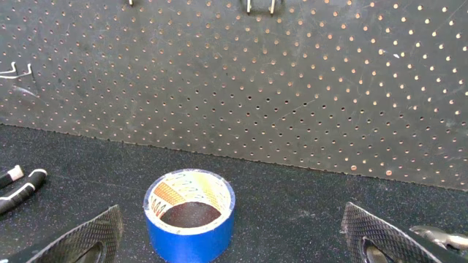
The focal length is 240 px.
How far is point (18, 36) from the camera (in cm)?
35.5
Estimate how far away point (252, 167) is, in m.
0.37
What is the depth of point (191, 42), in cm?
32.1
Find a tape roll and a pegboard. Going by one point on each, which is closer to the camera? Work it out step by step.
Tape roll: at (194, 187), depth ~ 28.5 cm
Pegboard: at (319, 86), depth ~ 31.9 cm
Comparison: 28.5 < 31.9
Closer to the camera: tape roll
